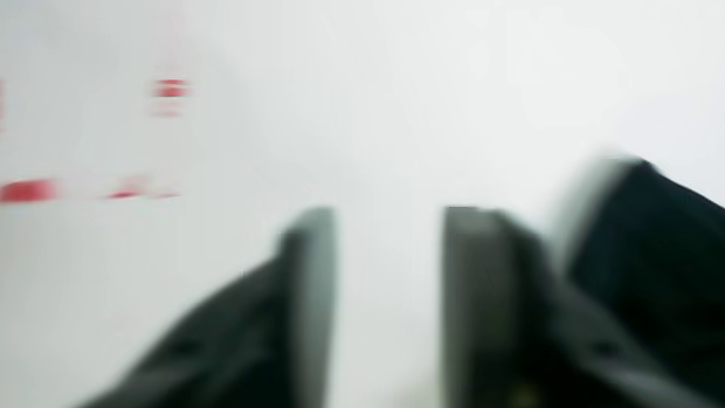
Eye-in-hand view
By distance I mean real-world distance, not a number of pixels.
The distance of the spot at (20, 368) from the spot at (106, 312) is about 4.2 cm.
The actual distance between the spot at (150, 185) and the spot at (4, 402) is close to 10.3 cm.
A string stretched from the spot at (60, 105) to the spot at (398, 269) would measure 14.8 cm.
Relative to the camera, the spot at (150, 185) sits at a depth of 25.3 cm.
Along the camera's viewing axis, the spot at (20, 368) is 25.0 cm out.
